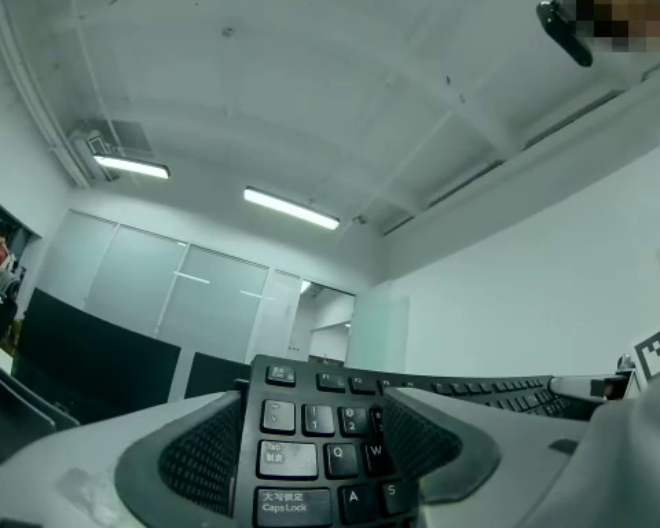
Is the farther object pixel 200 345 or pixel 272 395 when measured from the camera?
pixel 200 345

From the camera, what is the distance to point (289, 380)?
9.3 centimetres

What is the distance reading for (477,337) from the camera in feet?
4.88

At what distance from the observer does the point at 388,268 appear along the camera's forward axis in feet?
11.12

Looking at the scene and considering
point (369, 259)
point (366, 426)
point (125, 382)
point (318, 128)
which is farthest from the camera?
point (369, 259)

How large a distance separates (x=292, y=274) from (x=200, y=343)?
4.990 feet

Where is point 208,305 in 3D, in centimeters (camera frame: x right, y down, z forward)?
(-152.0, 50.3, 229.6)

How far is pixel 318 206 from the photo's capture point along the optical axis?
3248 mm

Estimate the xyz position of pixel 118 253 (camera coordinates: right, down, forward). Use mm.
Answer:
(-2792, -228, 1993)

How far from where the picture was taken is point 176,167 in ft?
8.84

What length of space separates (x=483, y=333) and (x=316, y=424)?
76.30 inches

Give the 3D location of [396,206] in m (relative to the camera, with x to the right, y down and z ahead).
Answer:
(1.081, -0.934, 3.310)

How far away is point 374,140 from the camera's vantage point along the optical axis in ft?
7.47

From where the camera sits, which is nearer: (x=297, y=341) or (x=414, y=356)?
(x=414, y=356)

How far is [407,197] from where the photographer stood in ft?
9.67

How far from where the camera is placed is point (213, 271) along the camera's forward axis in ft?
8.12

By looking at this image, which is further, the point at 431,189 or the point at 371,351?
the point at 431,189

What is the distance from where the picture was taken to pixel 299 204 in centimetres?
238.4

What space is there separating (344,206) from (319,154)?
1.03m

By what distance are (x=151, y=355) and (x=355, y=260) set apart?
124.74 inches

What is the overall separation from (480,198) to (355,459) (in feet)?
9.17

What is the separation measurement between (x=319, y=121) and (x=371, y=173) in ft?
3.14

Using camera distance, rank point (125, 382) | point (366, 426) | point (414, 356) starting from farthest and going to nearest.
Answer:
point (414, 356) → point (125, 382) → point (366, 426)
